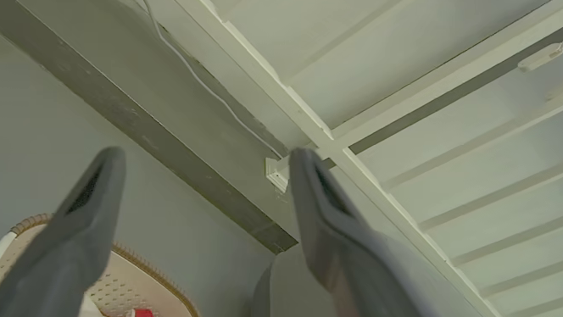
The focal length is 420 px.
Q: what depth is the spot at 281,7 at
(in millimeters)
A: 1018 mm.
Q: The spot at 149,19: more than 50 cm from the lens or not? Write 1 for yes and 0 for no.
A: 1
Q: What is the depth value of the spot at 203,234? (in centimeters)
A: 82.5 cm.
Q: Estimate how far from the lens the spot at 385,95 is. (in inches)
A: 47.0 in.
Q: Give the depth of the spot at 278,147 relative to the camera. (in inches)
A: 46.6 in.
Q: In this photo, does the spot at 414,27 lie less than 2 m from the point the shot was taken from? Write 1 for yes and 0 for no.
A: 1
